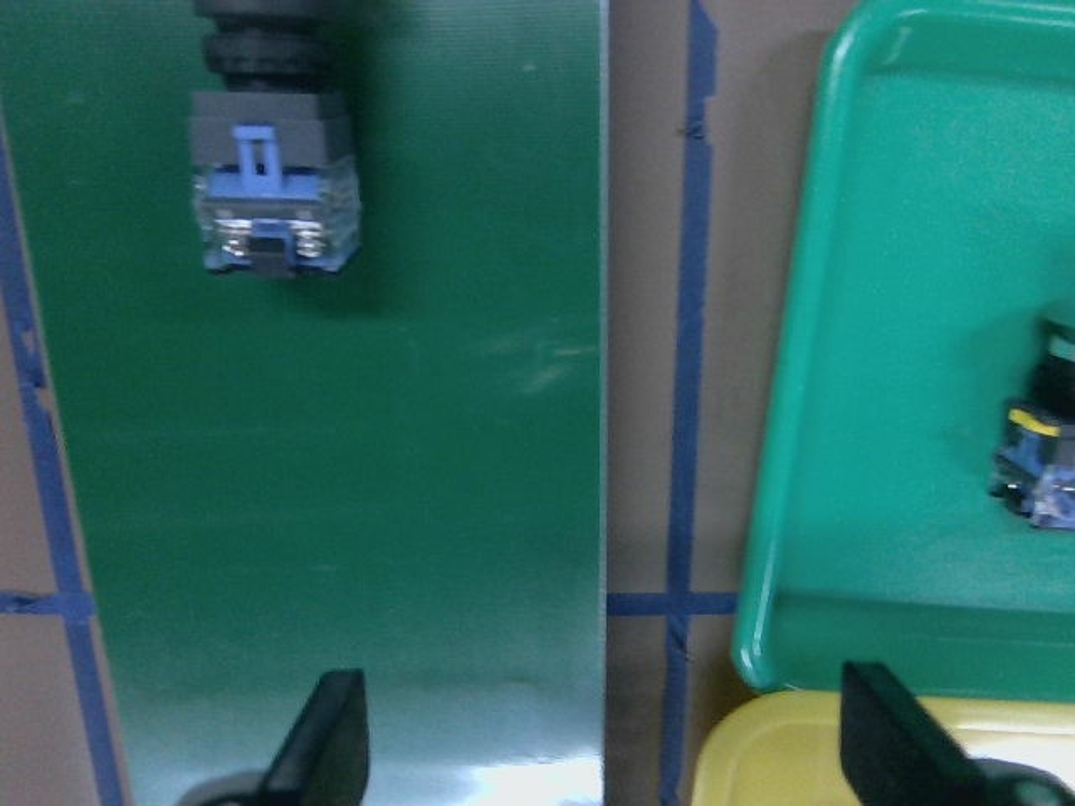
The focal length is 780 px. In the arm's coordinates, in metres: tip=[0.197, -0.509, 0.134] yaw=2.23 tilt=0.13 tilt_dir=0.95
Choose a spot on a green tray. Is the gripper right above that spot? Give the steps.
Green tray: at (934, 251)
Where the gripper would land: (573, 548)
Gap right in the image ~ 0.132 m
Gap up in the image ~ 0.080 m
Image right, in the arm's axes = (cos(yaw), sin(yaw)) = (cos(2.23), sin(2.23)) = (-0.612, 0.790)
Image up, in the arm's axes = (-sin(yaw), cos(yaw)) = (-0.790, -0.612)
Move = gap right * image right + gap up * image up = 0.132 * (-0.612, 0.790) + 0.080 * (-0.790, -0.612) = (-0.144, 0.055) m
Goal = tip + move = (0.197, -0.509) + (-0.144, 0.055) = (0.053, -0.454) m
Distance to move = sqrt((-0.144)**2 + 0.055**2) = 0.154 m
Lined up (within 0.02 m)? 0.154 >= 0.02, so no
